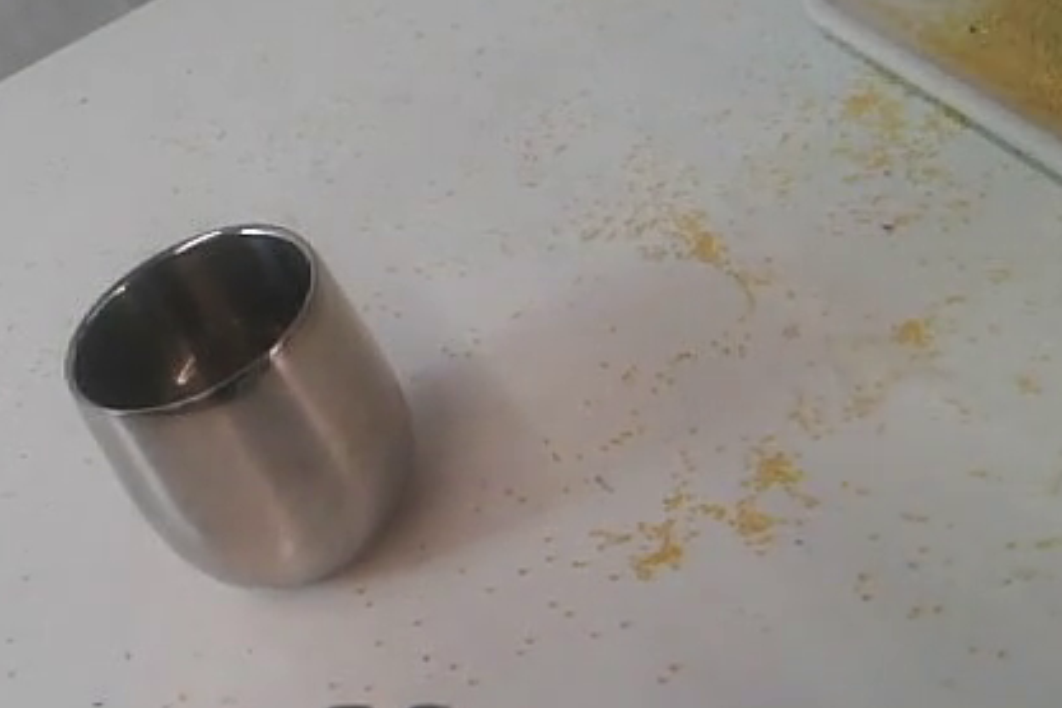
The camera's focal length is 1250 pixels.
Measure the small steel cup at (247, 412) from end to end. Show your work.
Physical span ≈ 9.2 cm
Endpoints: (150, 259), (344, 564)
Apparent span = √((344 - 150)² + (564 - 259)²) = 361 px
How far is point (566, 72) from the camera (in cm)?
46.3
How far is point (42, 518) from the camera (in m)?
0.393
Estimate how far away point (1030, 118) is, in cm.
35.4
